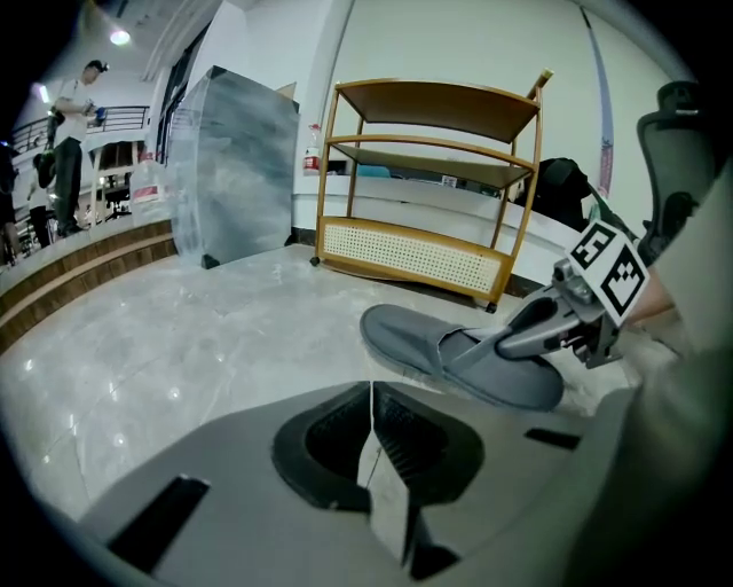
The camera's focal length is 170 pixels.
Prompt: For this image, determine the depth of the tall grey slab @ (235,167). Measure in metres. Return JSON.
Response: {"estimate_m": 0.501}

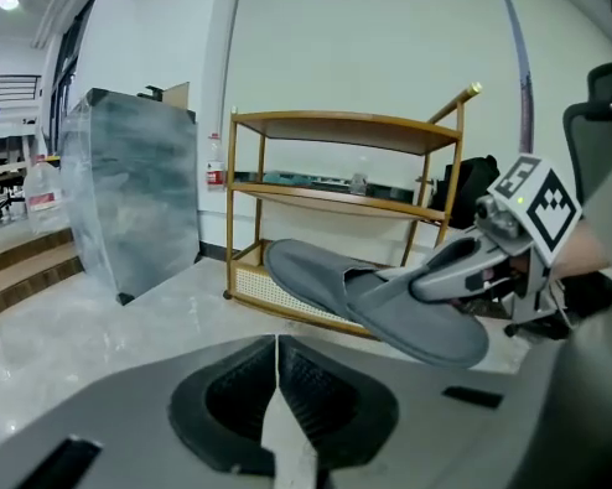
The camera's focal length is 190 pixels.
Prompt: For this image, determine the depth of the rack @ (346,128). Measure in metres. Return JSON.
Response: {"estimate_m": 0.499}

